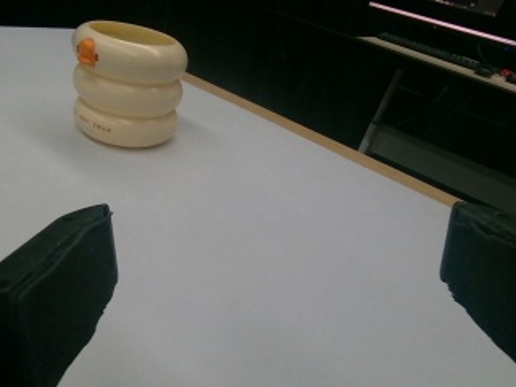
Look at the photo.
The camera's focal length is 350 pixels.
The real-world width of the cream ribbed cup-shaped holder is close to 3.8 inches.
